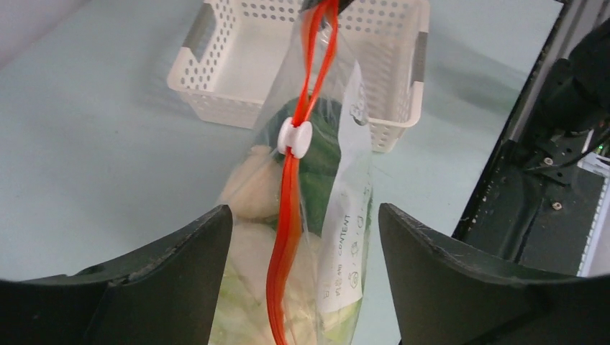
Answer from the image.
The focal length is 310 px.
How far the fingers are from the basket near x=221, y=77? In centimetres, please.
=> 38.0 cm.
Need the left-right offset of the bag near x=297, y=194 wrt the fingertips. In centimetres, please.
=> Left by 0.3 cm.
